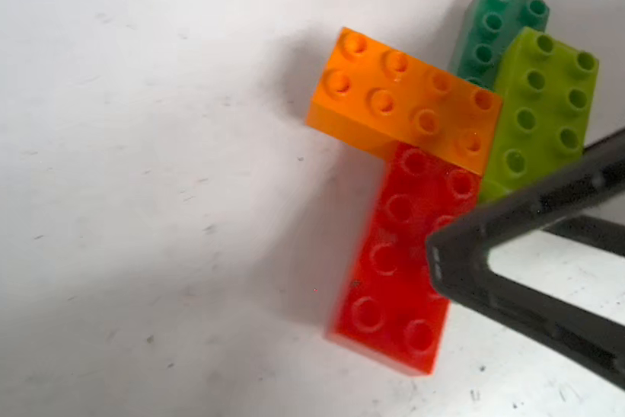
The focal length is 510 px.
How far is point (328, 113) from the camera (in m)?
0.181
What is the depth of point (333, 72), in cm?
17.8
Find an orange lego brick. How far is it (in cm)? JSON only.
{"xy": [387, 98], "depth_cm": 17.8}
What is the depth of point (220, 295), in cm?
18.5
